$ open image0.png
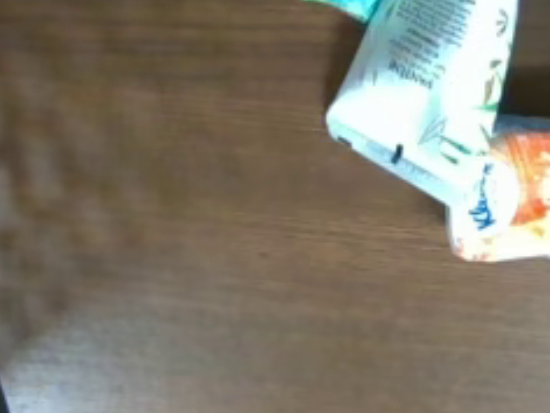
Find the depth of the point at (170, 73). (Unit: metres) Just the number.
0.325
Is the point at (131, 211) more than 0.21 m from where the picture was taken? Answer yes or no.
yes
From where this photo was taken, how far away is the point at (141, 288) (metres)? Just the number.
0.356
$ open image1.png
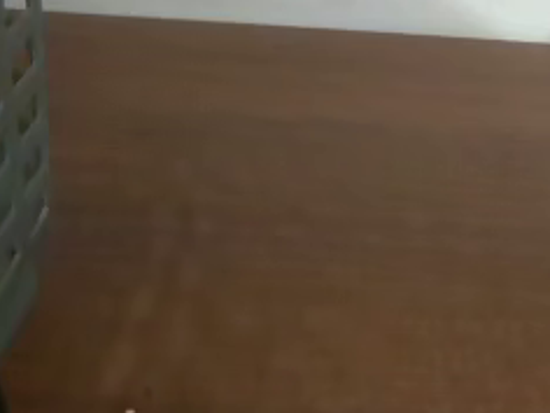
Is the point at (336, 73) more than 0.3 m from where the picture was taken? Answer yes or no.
yes
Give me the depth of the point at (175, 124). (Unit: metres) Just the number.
0.493
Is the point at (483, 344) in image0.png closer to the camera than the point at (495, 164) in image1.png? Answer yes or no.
yes
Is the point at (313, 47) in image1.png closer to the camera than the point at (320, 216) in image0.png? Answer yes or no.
no
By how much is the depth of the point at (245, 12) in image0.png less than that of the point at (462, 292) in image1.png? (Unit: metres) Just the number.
0.049
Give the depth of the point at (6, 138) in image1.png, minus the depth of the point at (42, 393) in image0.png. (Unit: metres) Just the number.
-0.103
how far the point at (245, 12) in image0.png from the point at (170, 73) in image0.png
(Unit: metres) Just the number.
0.041
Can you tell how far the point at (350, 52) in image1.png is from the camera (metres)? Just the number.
0.583
